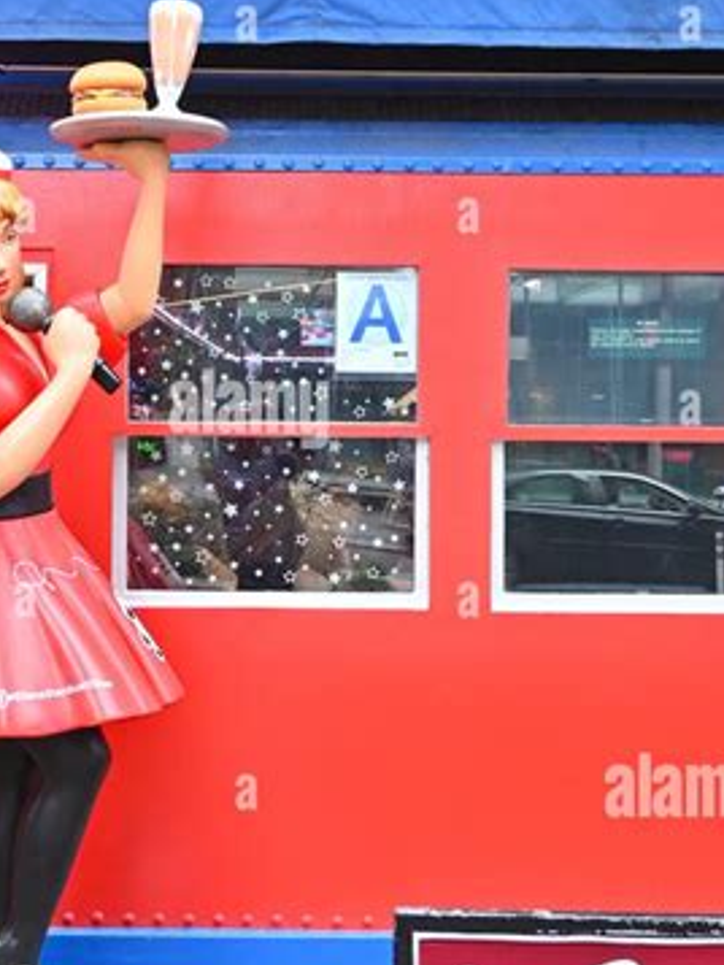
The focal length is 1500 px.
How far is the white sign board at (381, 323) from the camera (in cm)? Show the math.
Edge pixels: (375, 271), (375, 377)
True span ≈ 33.7 cm
Span in pixels = 377 - 271 = 106 px
Distance = focal length · true span / span in pixels = 1500 · 33.7 / 106 = 476.9 cm
